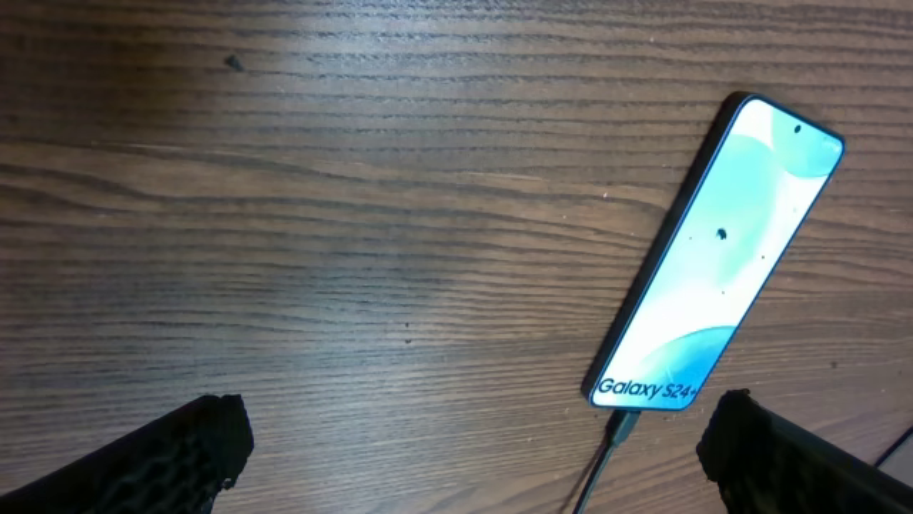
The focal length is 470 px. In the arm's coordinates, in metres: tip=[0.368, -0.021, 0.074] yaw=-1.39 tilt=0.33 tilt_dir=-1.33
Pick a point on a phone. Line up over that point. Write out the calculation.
Phone: at (768, 156)
Going straight down, the gripper lands at: (379, 258)
Gap right in the image: about 0.167 m
Gap up in the image: about 0.028 m
Image right, in the arm's axes = (cos(yaw), sin(yaw)) = (cos(-1.39), sin(-1.39)) = (0.180, -0.984)
Image up, in the arm's axes = (-sin(yaw), cos(yaw)) = (0.984, 0.180)
Move = gap right * image right + gap up * image up = 0.167 * (0.180, -0.984) + 0.028 * (0.984, 0.180) = (0.058, -0.159) m
Target = tip + move = (0.368, -0.021) + (0.058, -0.159) = (0.426, -0.180) m
Length of the move = sqrt(0.058^2 + (-0.159)^2) = 0.169 m
Already lined up (within 0.02 m)? 0.169 >= 0.02, so no
